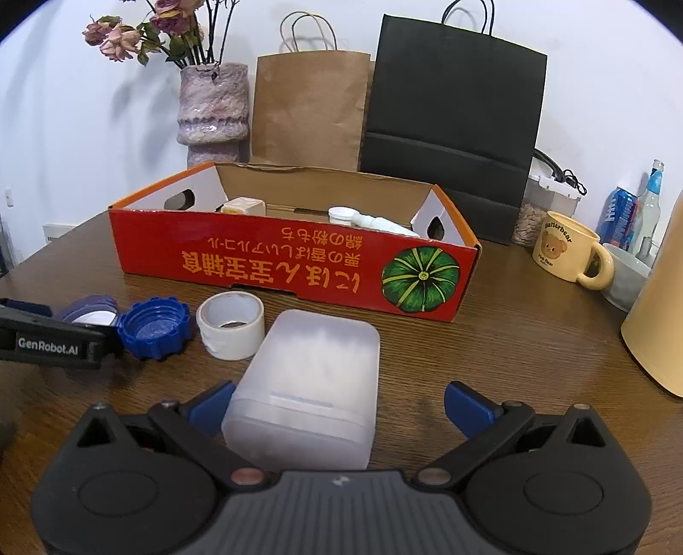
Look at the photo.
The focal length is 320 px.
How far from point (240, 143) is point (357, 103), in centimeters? About 24.4 centimeters.
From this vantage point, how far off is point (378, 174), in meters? About 0.454 meters.
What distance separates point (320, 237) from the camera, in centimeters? About 23.1 centimeters.
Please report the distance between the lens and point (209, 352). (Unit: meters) About 0.204 meters.
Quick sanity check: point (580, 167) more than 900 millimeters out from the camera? No.
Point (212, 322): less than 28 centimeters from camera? Yes.
